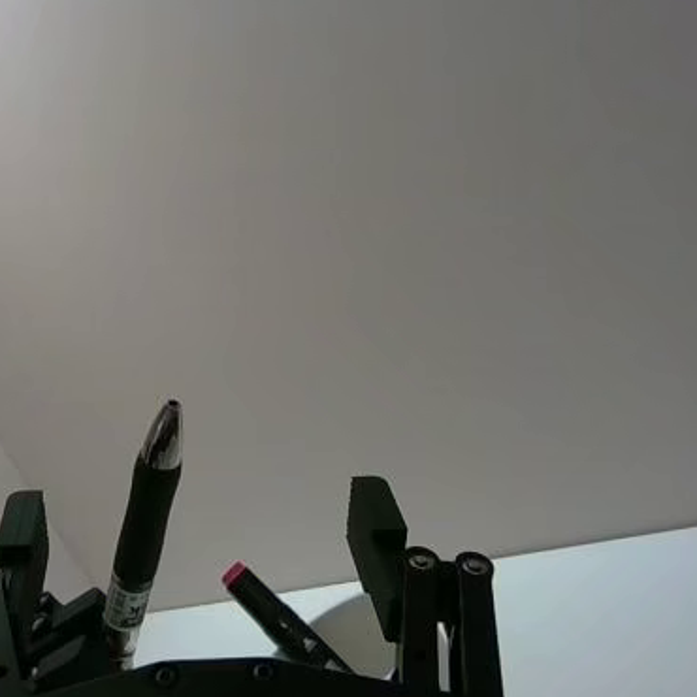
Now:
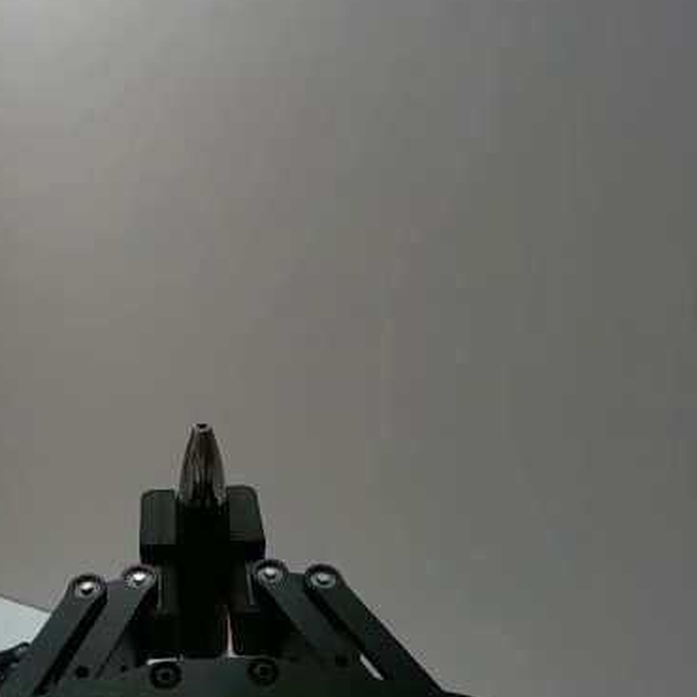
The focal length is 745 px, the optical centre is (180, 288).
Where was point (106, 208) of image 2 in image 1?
[80, 197]
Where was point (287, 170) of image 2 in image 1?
[210, 74]
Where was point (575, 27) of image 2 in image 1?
out of view
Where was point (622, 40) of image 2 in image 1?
out of view
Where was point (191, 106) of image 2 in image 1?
[107, 63]
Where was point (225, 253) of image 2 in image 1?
[193, 181]
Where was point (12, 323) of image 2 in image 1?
[50, 348]
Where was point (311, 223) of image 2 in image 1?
[252, 110]
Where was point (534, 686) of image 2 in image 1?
[647, 447]
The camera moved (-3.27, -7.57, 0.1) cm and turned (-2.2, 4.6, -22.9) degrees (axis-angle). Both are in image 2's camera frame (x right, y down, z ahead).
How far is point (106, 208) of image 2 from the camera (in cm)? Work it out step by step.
Same point in image 1: (80, 197)
Lens distortion: small
Without the rotation = (80, 197) rotated by (2.2, -4.6, 22.9) degrees = (69, 123)
Disparity in y = 123 - 208 = -85 px
Pixels from centre = 123 - 288 = -165 px
Depth = (focal length × move down - pixels from centre × move ahead) / disparity = (745 × (-7.57) - (-165) × 0.1) / (-85) = (-5639.65 - (-16.5)) / (-85) = -5623.15 / (-85) = 66.2 cm
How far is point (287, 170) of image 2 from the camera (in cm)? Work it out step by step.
Same point in image 1: (210, 74)
Lens distortion: small
Without the rotation = (210, 74) rotated by (2.2, -4.6, 22.9) degrees = (239, 62)
Disparity in y = 62 - 170 = -108 px
Pixels from centre = 62 - 288 = -226 px
Depth = (focal length × move down - pixels from centre × move ahead) / disparity = (745 × (-7.57) - (-226) × 0.1) / (-108) = (-5639.65 - (-22.6)) / (-108) = -5617.05 / (-108) = 52.0 cm
